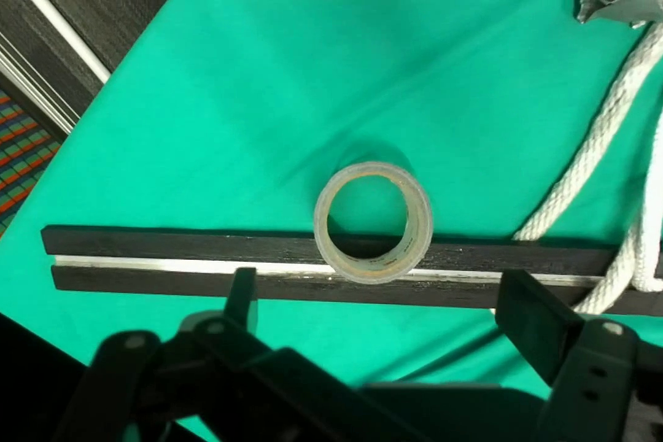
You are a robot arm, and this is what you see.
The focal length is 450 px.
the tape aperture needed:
93mm.
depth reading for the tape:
369mm.
